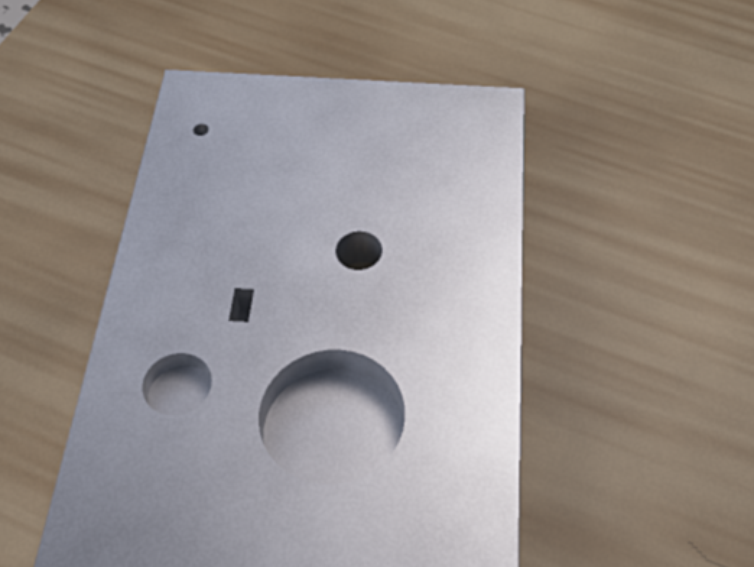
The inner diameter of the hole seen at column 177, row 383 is 0.016m.
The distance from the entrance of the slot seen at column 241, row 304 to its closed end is 0.010m.
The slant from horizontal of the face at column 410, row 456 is 0°.
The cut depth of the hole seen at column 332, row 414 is 0.010m.
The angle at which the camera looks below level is 58°.
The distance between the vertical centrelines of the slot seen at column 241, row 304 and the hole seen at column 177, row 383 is 0.024m.
